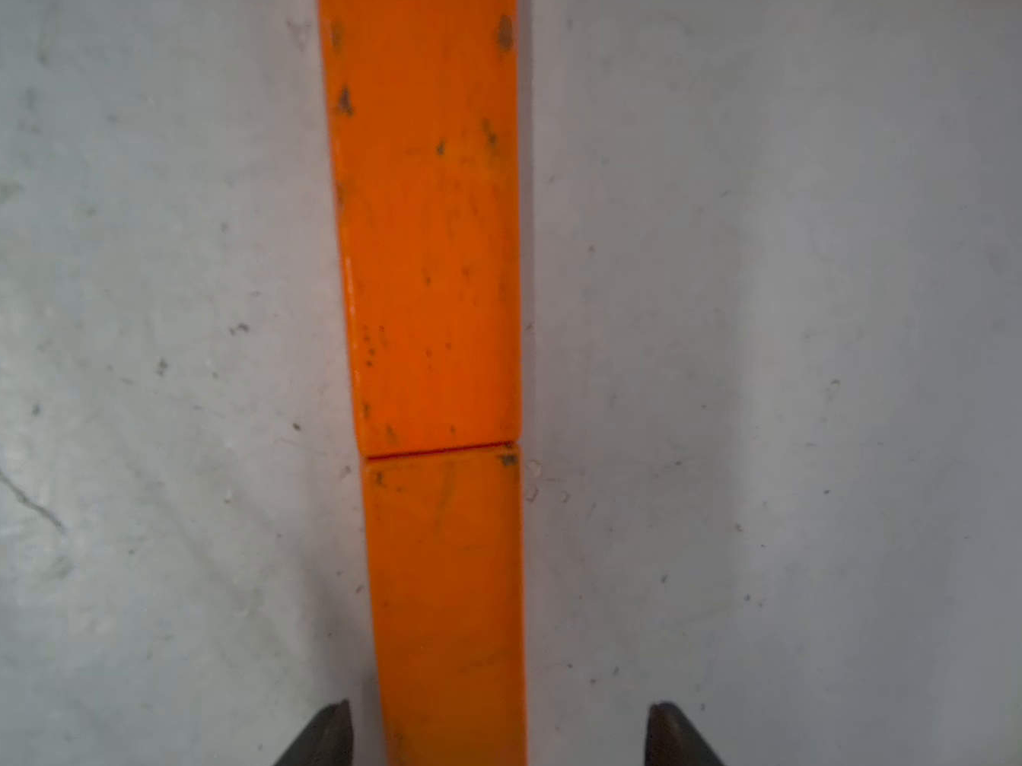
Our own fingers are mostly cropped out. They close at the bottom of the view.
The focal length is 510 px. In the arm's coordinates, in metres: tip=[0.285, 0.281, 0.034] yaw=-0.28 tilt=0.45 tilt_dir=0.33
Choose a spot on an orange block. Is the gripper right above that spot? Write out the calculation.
Orange block: pixel (419, 43)
Spot straight below the gripper: (491, 713)
Error right in the image ≈ -0.011 m
Error up in the image ≈ 0.107 m
Image right, in the arm's axes = (cos(yaw), sin(yaw)) = (cos(-0.28), sin(-0.28)) = (0.961, -0.276)
Image up, in the arm's axes = (-sin(yaw), cos(yaw)) = (0.276, 0.961)
Move = error right · image right + error up · image up = -0.011 · (0.961, -0.276) + 0.107 · (0.276, 0.961) = (0.019, 0.106) m
Goal = tip + move = (0.285, 0.281) + (0.019, 0.106) = (0.304, 0.387) m
Length of the move = √(0.019² + 0.106²) = 0.108 m
Lined up (within 0.02 m)? 0.108 ≥ 0.02, so no
